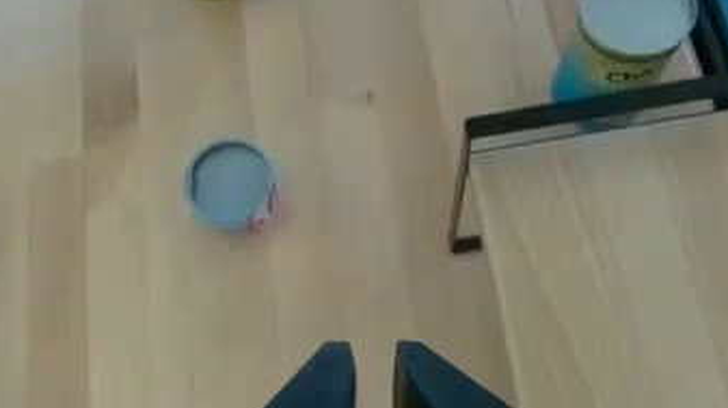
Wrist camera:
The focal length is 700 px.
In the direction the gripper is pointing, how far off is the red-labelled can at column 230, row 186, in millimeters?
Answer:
395 millimeters forward.
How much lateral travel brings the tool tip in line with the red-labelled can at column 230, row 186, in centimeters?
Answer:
That's 6.5 centimeters to the left.
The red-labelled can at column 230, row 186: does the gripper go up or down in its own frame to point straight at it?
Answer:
You'd move down.
